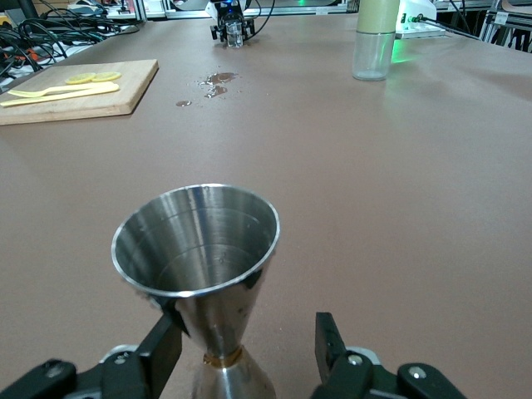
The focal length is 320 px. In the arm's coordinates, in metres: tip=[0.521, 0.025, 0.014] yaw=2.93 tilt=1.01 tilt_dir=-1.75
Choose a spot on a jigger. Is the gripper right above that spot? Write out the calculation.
Jigger: pixel (199, 250)
Spot straight below the gripper: (248, 324)
Error right in the image: about -0.011 m
Error up in the image: about -0.009 m, ignoring height (the point only appears above the landing spot because of the viewpoint)
Image right, in the arm's axes = (cos(yaw), sin(yaw)) = (cos(2.93), sin(2.93)) = (-0.978, 0.210)
Image up, in the arm's axes = (-sin(yaw), cos(yaw)) = (-0.210, -0.978)
Move = error right * image right + error up * image up = -0.011 * (-0.978, 0.210) + (-0.009) * (-0.210, -0.978) = (0.013, 0.006) m
Target = tip + move = (0.521, 0.025) + (0.013, 0.006) = (0.534, 0.031) m
Length of the move = sqrt(0.013^2 + 0.006^2) = 0.014 m
Lined up (within 0.02 m)? 0.014 < 0.02, so yes
